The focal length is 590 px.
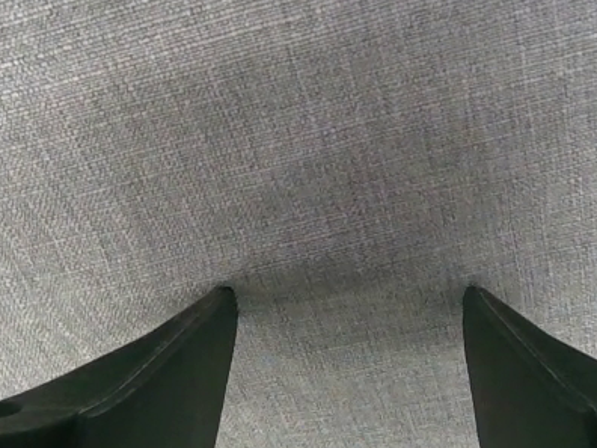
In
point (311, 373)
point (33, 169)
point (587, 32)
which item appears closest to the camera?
point (587, 32)

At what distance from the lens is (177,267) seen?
151 mm

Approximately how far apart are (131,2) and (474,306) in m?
0.097

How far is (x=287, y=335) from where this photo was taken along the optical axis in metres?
0.158

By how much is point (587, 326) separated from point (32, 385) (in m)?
0.154

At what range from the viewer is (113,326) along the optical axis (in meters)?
0.162

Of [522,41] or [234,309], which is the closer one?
[522,41]

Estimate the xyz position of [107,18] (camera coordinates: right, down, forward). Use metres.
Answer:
(-0.038, -0.041, 0.123)

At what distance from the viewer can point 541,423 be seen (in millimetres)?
84

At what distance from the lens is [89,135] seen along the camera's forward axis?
0.136 metres

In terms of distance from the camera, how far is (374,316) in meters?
0.153

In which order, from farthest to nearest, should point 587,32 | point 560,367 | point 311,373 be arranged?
point 311,373 → point 587,32 → point 560,367

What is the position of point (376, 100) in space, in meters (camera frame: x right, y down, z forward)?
(0.017, -0.026, 0.126)

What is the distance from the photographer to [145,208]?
5.65 inches

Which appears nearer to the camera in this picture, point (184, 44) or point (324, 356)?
point (184, 44)

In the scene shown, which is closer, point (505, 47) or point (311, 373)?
point (505, 47)

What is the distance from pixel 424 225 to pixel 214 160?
5.1 centimetres

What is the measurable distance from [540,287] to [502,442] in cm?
5.1

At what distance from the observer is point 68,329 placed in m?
0.163

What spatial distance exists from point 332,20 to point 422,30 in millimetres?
18

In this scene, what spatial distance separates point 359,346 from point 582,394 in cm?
8.3

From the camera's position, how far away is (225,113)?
13.0 centimetres

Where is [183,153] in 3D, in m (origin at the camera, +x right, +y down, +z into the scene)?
(-0.026, -0.016, 0.136)
